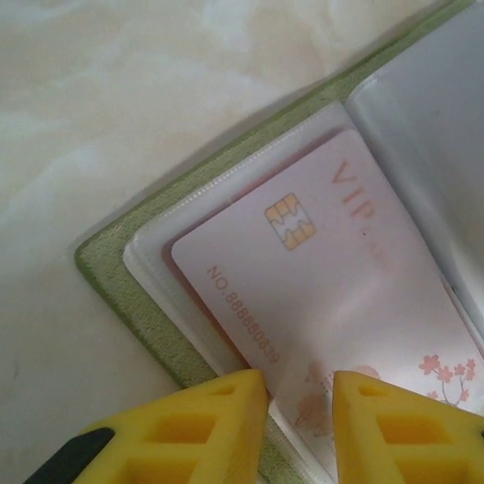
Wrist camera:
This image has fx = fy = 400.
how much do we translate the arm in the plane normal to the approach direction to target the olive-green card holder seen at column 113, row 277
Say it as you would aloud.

Four centimetres left, three centimetres up.

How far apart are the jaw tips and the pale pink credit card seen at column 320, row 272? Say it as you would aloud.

Three centimetres.

